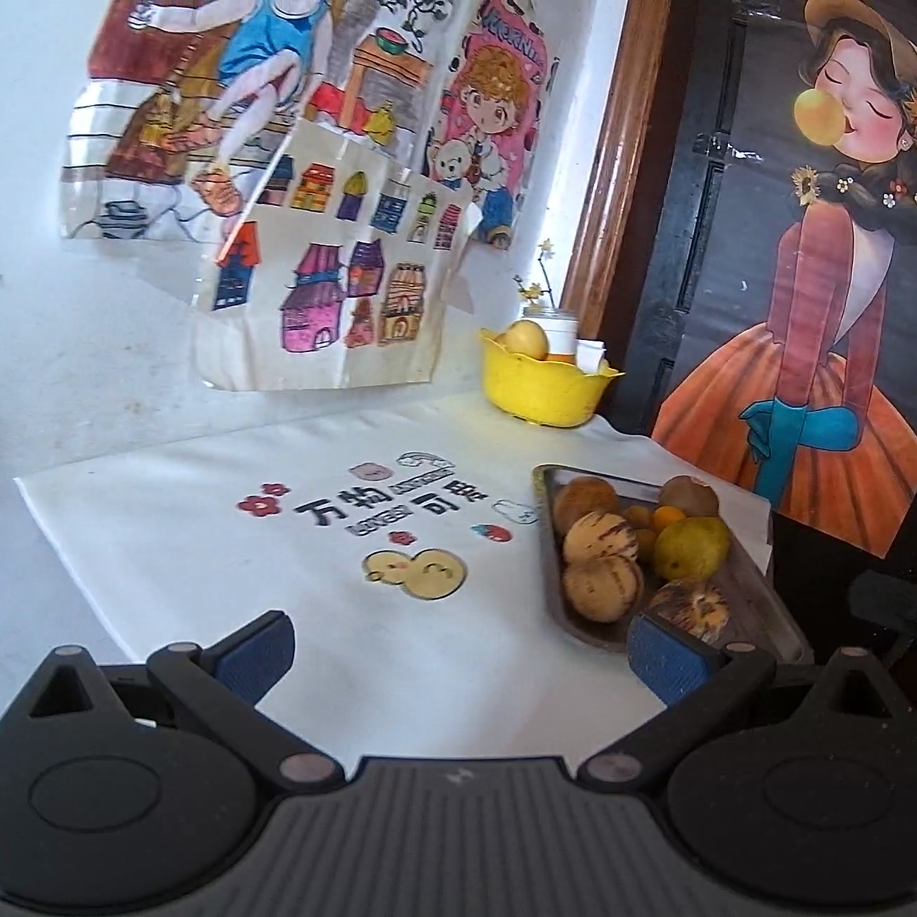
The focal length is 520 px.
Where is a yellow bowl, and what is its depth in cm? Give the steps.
Position in the image: (544, 393)
Edge pixels: (483, 369), (599, 400)
Span in the image = sqrt((599 - 483)**2 + (400 - 369)**2) = 120 px
Real span ~ 16.9 cm
Depth = focal length * real span / span in the image = 520 * 16.9 / 120 = 73.2 cm
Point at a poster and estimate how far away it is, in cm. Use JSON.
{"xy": [324, 291], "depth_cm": 48.8}
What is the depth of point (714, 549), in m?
0.375
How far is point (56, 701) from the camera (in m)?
0.067
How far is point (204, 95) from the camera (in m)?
0.285
